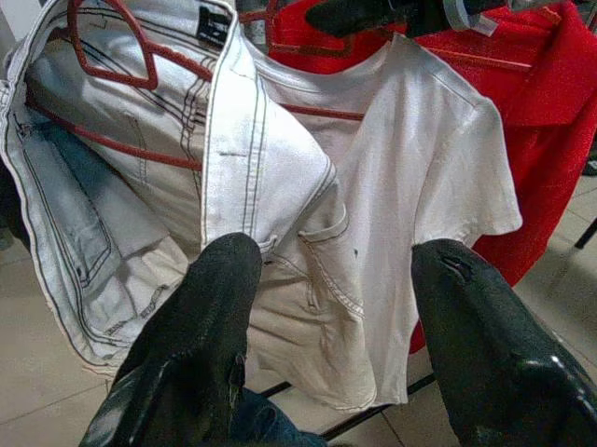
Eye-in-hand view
> distance camera the point at column 209, row 350
Give it in mm. Leave out the unit.
64
> is the point at column 387, row 72 behind the point at column 160, row 55 depth-wise
Return a boolean.
true
> Can you tell if the point at column 282, row 179 is more than 100 mm away from the camera? Return a boolean.
true
> Going by depth from the camera, is the point at column 182, row 360 the nearer one relative to the point at column 21, row 189? Return a boolean.
true
> If I'm looking through this camera, how far away is the point at column 336, row 102? Give it in mm. Leave out the unit.
370
> How far is the point at column 182, row 360 away from the point at column 282, row 179? Give it in mm. Leave out the unit.
190
> Determine the distance from the point at column 21, row 189 to the point at column 336, row 102. Give it in mm. Leave out the unit.
268
> Give me the direct distance from the point at column 387, row 72 to the point at column 160, row 55. Give it in mm. Leave out the unit.
185
